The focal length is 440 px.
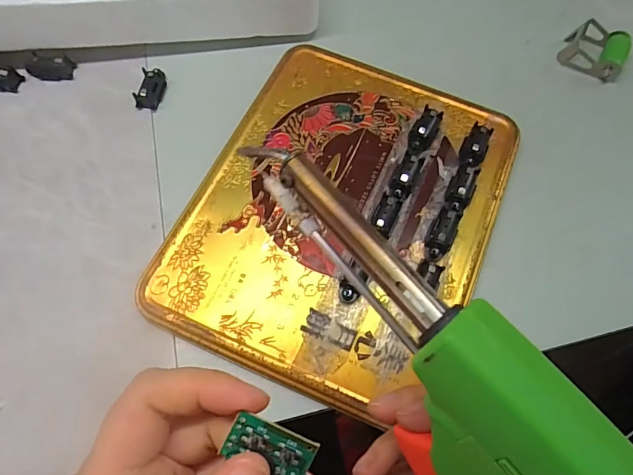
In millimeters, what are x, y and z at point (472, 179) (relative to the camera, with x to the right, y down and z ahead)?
(107, -39, 295)

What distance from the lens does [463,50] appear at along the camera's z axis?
39.4 cm

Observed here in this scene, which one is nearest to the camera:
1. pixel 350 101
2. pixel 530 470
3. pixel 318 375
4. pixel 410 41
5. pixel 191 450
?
pixel 530 470

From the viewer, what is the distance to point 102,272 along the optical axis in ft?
0.98

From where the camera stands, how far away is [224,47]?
0.36 metres

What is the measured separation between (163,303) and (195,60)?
20.6cm

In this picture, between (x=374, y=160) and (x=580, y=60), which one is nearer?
(x=374, y=160)

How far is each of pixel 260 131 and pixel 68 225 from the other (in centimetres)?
14.5

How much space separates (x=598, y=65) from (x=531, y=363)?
0.32 meters

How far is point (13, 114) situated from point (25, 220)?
93mm

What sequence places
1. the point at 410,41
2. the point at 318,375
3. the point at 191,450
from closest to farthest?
the point at 191,450 → the point at 318,375 → the point at 410,41

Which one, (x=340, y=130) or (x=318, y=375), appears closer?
(x=318, y=375)

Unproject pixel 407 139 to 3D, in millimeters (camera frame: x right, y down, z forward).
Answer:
(66, -70, 314)

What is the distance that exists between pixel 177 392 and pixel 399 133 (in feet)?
0.78

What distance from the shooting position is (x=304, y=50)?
0.35 m

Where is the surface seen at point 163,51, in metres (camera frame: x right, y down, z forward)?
(-0.121, -0.149, 0.363)

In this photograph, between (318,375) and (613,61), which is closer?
(318,375)

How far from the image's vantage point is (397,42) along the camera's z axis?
0.41 meters

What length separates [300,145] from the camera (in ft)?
1.04

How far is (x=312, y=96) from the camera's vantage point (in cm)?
33.2

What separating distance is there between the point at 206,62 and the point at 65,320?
0.22 metres

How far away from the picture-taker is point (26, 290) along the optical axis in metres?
0.30

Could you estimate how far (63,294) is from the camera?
29.5cm
